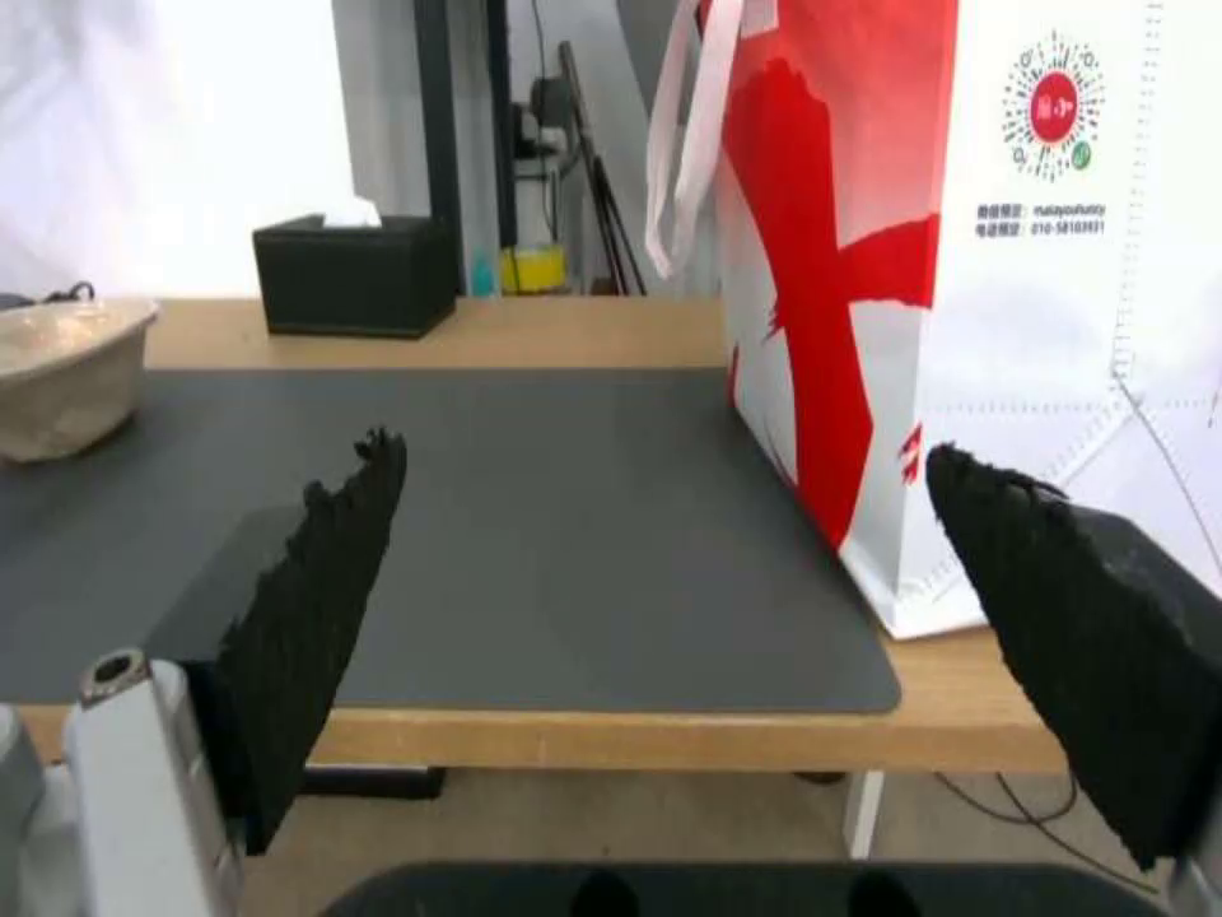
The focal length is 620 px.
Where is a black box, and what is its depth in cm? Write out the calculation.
Pixel: (367, 282)
Edge pixels: (259, 272), (458, 278)
Span in pixels = sqrt((458 - 259)**2 + (278 - 272)**2) = 199 px
Real span ~ 23.5 cm
Depth = focal length * real span / span in pixels = 620 * 23.5 / 199 = 73.2 cm
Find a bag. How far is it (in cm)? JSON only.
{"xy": [969, 189], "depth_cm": 26.8}
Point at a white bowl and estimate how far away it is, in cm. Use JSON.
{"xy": [70, 354], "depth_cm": 44.3}
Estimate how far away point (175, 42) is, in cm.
81.5
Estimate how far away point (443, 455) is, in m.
0.500
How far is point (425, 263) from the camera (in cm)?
73.9
